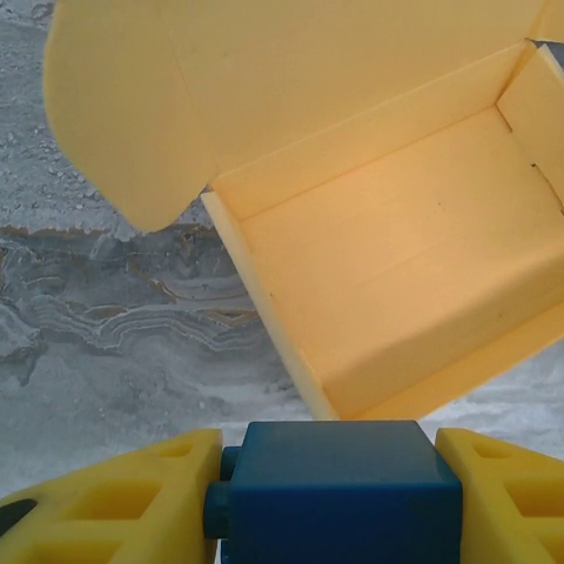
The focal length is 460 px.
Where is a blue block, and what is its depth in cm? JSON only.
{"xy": [337, 492], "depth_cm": 7.0}
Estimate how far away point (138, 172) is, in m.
0.11
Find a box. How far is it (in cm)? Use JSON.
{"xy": [421, 202], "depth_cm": 21.6}
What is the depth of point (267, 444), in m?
0.08
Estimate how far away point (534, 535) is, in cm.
5.5
